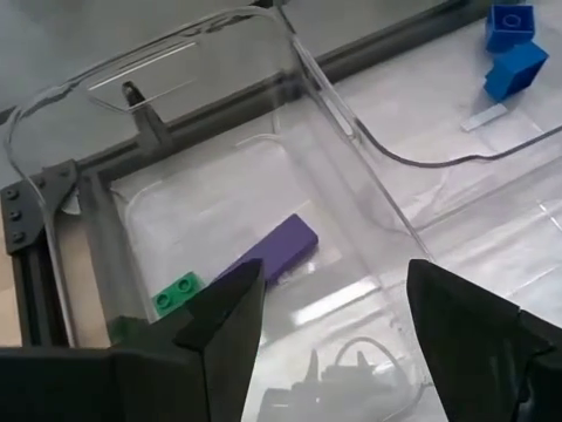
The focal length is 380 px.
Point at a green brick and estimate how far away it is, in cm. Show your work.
Position in the image: (177, 292)
Opposite edges: (156, 309), (199, 278)
Size in pixels = √((199 - 156)² + (309 - 278)²) = 53 px
Physical size ≈ 3.2 cm
Distance from the camera = focal length × physical size / size in pixels = 380 × 3.2 / 53 = 22.9 cm
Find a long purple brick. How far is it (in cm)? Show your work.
Position in the image: (269, 251)
Opposite edges: (255, 245), (281, 277)
Size in pixels = √((281 - 255)² + (277 - 245)²) = 41 px
Physical size ≈ 2.8 cm
Distance from the camera = focal length × physical size / size in pixels = 380 × 2.8 / 41 = 26.0 cm
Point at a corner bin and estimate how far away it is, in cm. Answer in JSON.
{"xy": [66, 129], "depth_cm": 32.5}
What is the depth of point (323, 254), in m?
0.272
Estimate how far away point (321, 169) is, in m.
0.301
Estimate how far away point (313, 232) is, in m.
0.257
